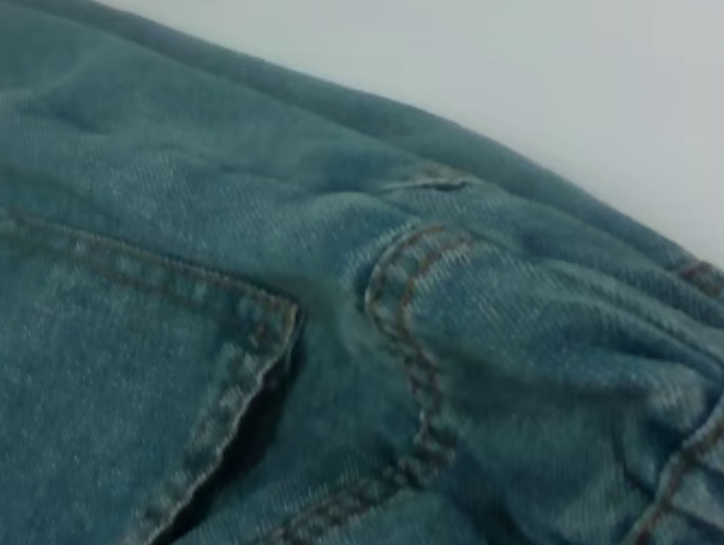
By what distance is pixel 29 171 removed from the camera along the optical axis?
317mm

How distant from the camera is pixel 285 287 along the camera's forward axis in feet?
0.90

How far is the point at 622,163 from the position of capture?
30.8cm

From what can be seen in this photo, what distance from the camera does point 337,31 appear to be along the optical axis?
0.36 metres

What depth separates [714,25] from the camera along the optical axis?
324 millimetres

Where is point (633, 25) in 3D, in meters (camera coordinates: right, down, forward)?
(0.066, -0.060, 0.331)

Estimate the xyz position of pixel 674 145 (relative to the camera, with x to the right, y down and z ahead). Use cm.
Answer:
(7.0, -2.9, 30.6)

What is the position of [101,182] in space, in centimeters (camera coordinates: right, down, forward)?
(-6.1, -2.1, 30.6)

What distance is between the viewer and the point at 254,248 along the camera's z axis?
0.915ft

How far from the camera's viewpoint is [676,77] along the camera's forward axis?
318mm

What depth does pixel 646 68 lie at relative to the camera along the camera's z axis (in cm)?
32.2

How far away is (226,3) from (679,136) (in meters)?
0.14

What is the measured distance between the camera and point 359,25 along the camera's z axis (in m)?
0.36
